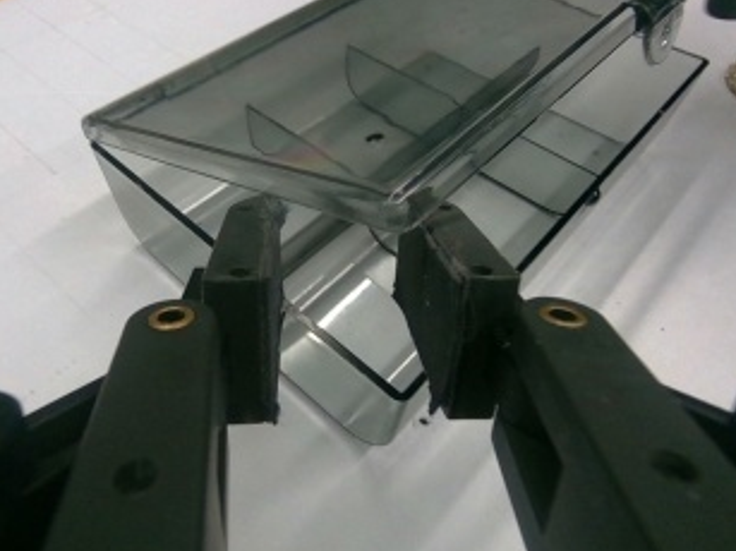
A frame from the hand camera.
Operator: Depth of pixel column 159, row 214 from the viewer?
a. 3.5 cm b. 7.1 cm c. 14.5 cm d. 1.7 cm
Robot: c
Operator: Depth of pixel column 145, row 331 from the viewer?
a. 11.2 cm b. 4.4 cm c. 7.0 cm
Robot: c
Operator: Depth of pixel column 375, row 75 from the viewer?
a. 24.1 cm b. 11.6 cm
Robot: a
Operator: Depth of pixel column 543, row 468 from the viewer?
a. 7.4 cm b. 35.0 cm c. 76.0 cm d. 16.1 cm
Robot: a
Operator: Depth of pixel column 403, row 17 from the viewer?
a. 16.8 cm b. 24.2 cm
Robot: b
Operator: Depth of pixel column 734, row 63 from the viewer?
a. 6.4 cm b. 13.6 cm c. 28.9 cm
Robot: c
